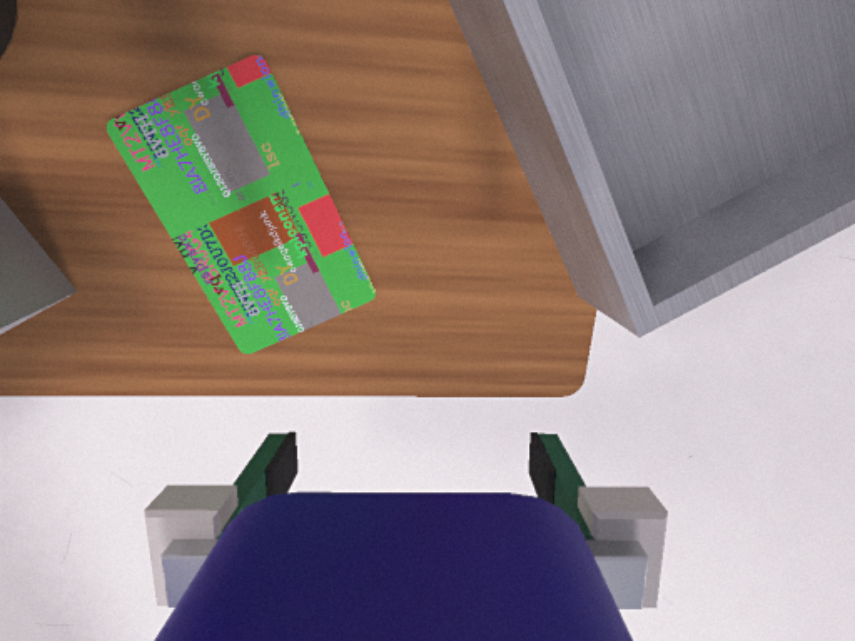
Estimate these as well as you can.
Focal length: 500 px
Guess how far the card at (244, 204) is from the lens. around 6.6 in
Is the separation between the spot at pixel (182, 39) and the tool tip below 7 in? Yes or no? yes
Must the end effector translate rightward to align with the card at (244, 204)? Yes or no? no
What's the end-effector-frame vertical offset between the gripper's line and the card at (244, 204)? up 2.9 in
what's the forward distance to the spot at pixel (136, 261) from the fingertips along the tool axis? around 1.1 in
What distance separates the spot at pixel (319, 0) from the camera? around 6.0 in
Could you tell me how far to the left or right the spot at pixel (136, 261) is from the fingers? left 3.7 in
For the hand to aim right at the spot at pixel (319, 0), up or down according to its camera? up
